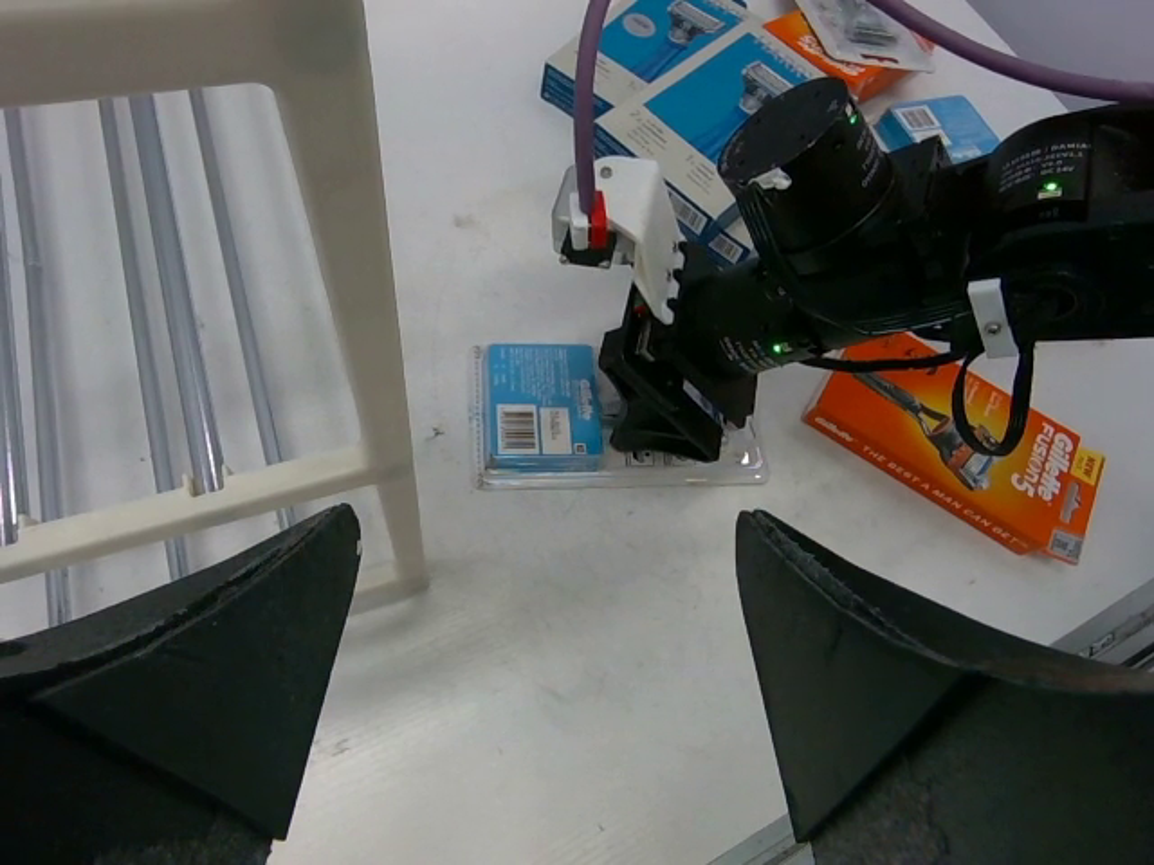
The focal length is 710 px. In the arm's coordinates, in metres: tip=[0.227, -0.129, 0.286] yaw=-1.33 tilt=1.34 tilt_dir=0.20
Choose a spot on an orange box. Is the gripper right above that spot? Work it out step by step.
Orange box: at (1028, 496)
Spot straight below the gripper: (488, 684)
Offset right in the image: about 0.353 m
Offset up in the image: about 0.128 m
Image right, in the arm's axes = (cos(yaw), sin(yaw)) = (cos(-1.33), sin(-1.33)) = (0.238, -0.971)
Image up, in the arm's axes = (-sin(yaw), cos(yaw)) = (0.971, 0.238)
Move = offset right * image right + offset up * image up = 0.353 * (0.238, -0.971) + 0.128 * (0.971, 0.238) = (0.208, -0.312) m
Target = tip + move = (0.227, -0.129) + (0.208, -0.312) = (0.435, -0.441) m
Length of the move = sqrt(0.208^2 + (-0.312)^2) = 0.375 m
Lined up (within 0.02 m)? 0.375 >= 0.02, so no
